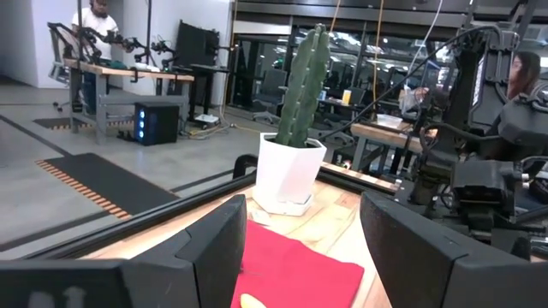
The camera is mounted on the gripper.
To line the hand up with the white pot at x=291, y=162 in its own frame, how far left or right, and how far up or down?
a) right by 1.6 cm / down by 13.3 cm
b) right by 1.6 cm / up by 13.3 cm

a

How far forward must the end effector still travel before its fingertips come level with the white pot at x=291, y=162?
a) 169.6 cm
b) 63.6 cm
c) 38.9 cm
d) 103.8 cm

c

